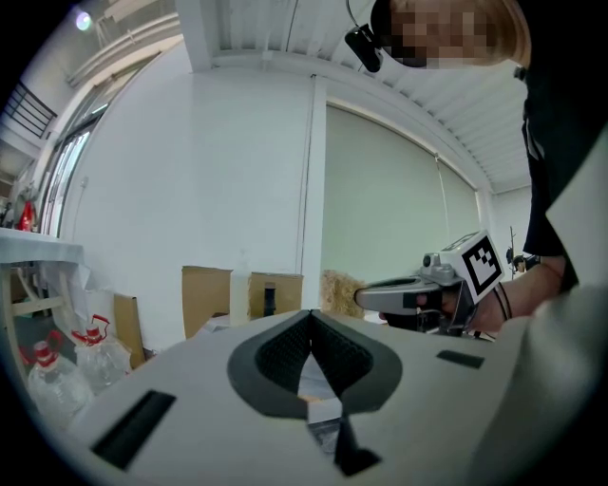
the surface at (x=365, y=177) or the surface at (x=282, y=165) farther away	surface at (x=365, y=177)
the surface at (x=199, y=194) camera range (cm)	63.7
the surface at (x=315, y=137) depth from viewpoint (cm)	79.2
estimated 3D distance, the surface at (x=282, y=165) to the surface at (x=206, y=217) (cm)	50.2
the surface at (x=422, y=168) distance to camera (cm)	128.3
